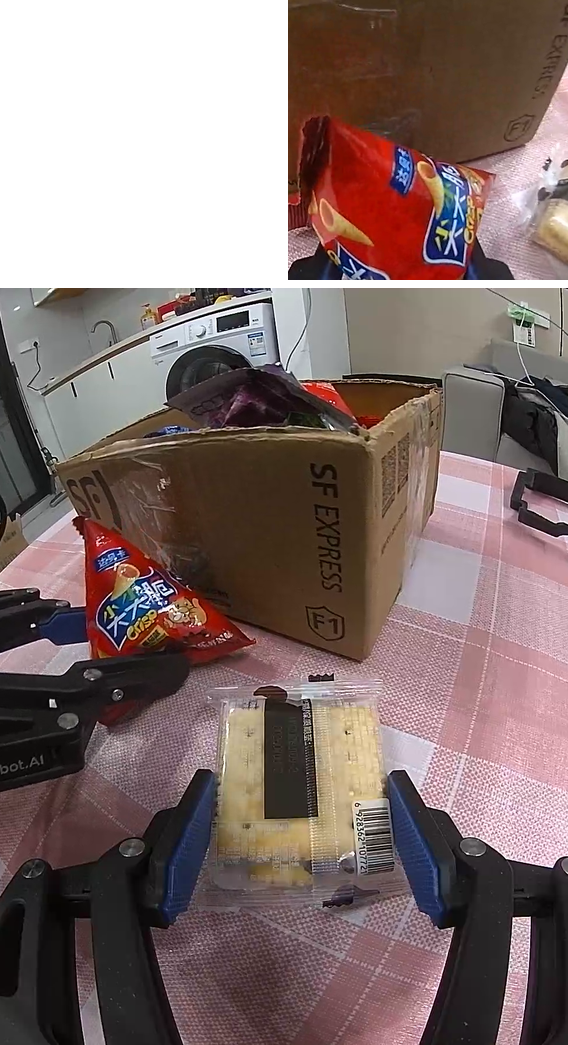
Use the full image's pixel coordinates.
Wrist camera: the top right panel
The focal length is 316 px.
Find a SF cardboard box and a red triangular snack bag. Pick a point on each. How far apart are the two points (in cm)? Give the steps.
SF cardboard box: pixel (357, 65), depth ≈ 10.5 cm
Red triangular snack bag: pixel (398, 235), depth ≈ 9.0 cm
Gap across the image ≈ 5.6 cm
Depth gap = 10.5 - 9.0 = 1.5 cm
Distance = √(gap across the image² + depth gap²) = √(5.6² + 1.5²) = 5.8 cm
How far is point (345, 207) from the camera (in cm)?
9.0
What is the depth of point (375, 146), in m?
0.09
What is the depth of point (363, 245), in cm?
9.1
